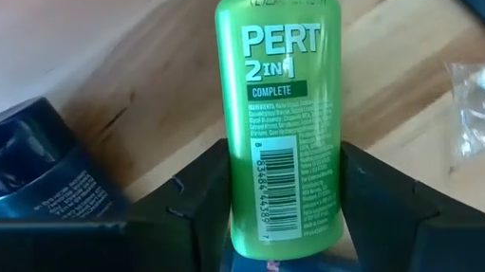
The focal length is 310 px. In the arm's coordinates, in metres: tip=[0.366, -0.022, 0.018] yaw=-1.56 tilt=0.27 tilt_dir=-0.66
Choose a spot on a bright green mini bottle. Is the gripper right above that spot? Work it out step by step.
Bright green mini bottle: at (279, 95)
Where the gripper would land: (282, 159)
Offset right in the image ≈ -0.008 m
Offset up in the image ≈ 0.026 m
Image right, in the arm's axes = (cos(yaw), sin(yaw)) = (cos(-1.56), sin(-1.56)) = (0.011, -1.000)
Image up, in the arm's axes = (-sin(yaw), cos(yaw)) = (1.000, 0.011)
Move = offset right × image right + offset up × image up = -0.008 × (0.011, -1.000) + 0.026 × (1.000, 0.011) = (0.026, 0.008) m
Target = tip + move = (0.366, -0.022) + (0.026, 0.008) = (0.392, -0.014) m
Distance to move = √(0.026² + 0.008²) = 0.027 m
Lined up (within 0.02 m)? 0.027 ≥ 0.02, so no
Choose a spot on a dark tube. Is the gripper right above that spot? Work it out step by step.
Dark tube: at (26, 155)
Where the gripper would land: (282, 159)
Offset right in the image ≈ -0.075 m
Offset up in the image ≈ 0.010 m
Image right, in the arm's axes = (cos(yaw), sin(yaw)) = (cos(-1.56), sin(-1.56)) = (0.011, -1.000)
Image up, in the arm's axes = (-sin(yaw), cos(yaw)) = (1.000, 0.011)
Move = offset right × image right + offset up × image up = -0.075 × (0.011, -1.000) + 0.010 × (1.000, 0.011) = (0.009, 0.075) m
Target = tip + move = (0.366, -0.022) + (0.009, 0.075) = (0.375, 0.053) m
Distance to move = √(0.009² + 0.075²) = 0.076 m
Lined up (within 0.02 m)? 0.076 ≥ 0.02, so no
